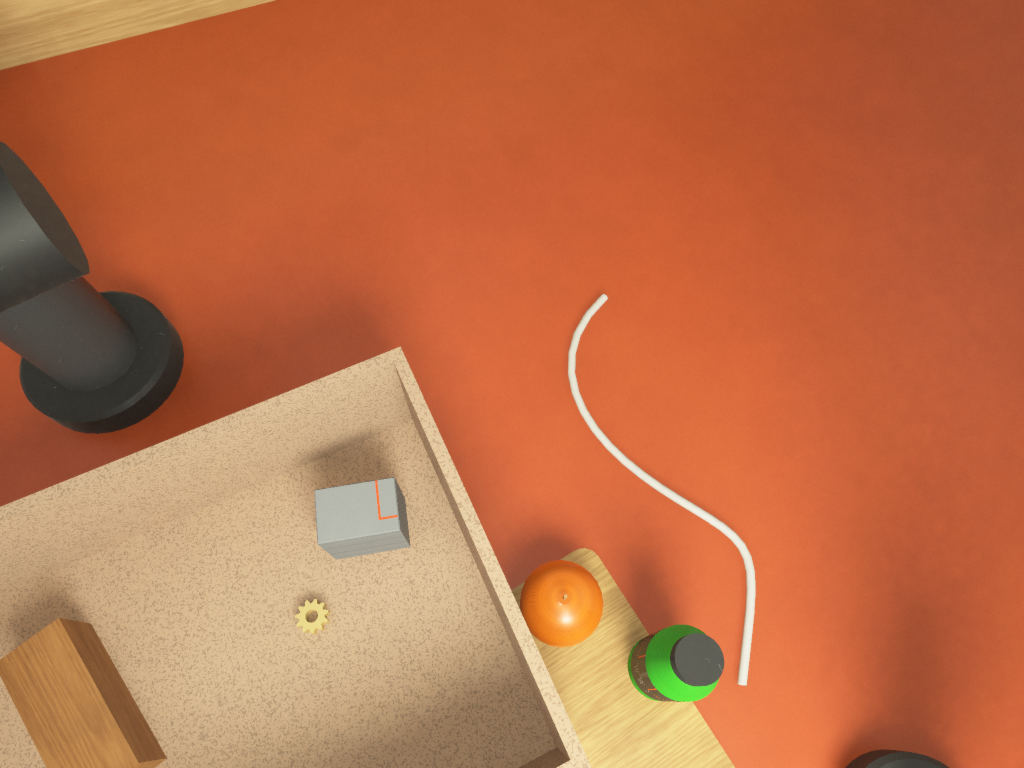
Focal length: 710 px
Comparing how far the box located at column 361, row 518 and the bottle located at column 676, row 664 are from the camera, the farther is the box.
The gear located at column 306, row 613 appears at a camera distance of 54.2 cm.
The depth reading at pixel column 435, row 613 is 55.1 cm.
